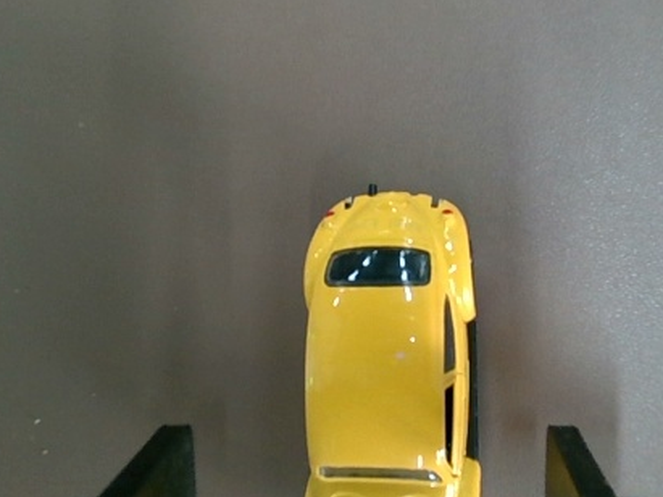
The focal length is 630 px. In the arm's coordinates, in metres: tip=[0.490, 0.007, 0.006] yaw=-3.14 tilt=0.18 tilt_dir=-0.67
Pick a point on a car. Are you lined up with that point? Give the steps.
Car: at (392, 494)
Spot straight below the gripper: (370, 440)
Offset right in the image ~ 0.008 m
Offset up in the image ~ -0.009 m
Image right, in the arm's axes = (cos(yaw), sin(yaw)) = (cos(-3.14), sin(-3.14)) = (-1.000, -0.002)
Image up, in the arm's axes = (-sin(yaw), cos(yaw)) = (0.002, -1.000)
Move = offset right * image right + offset up * image up = 0.008 * (-1.000, -0.002) + (-0.009) * (0.002, -1.000) = (-0.008, 0.009) m
Goal = tip + move = (0.490, 0.007) + (-0.008, 0.009) = (0.482, 0.016) m
Distance to move = sqrt((-0.008)**2 + 0.009**2) = 0.012 m
Lined up (within 0.02 m)? 0.012 < 0.02, so yes
